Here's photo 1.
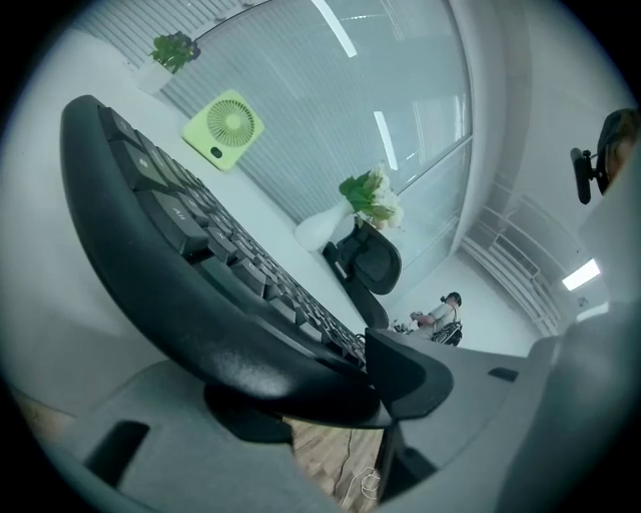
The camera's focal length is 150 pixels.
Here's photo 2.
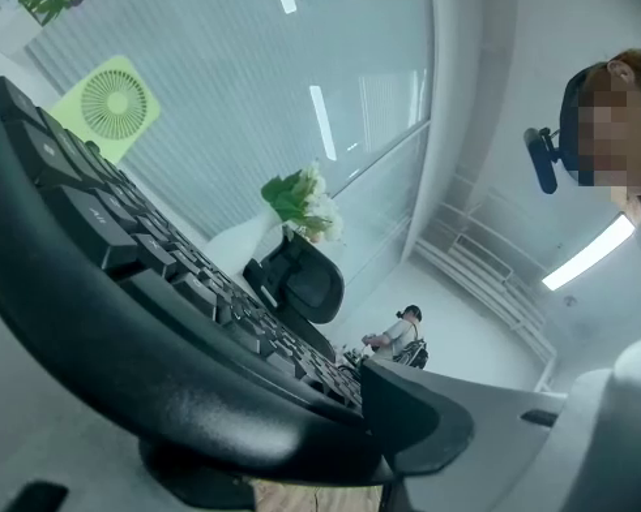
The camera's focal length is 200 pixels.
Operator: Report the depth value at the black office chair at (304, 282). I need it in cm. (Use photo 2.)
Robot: 53.6 cm.
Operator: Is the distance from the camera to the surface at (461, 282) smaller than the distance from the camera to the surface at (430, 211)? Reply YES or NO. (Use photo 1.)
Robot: NO.
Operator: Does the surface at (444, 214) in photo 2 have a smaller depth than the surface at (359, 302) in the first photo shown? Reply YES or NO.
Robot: NO.
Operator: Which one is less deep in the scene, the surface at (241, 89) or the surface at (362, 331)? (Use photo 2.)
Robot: The surface at (241, 89).
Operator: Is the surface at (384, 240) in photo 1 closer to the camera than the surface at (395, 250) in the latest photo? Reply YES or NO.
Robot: YES.
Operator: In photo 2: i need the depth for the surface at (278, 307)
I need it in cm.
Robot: 54.1 cm.
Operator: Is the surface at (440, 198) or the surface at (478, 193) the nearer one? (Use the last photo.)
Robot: The surface at (478, 193).
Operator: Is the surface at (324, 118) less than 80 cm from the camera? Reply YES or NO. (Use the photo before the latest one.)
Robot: YES.
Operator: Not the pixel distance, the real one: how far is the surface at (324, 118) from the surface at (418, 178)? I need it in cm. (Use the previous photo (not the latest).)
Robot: 70.0 cm.
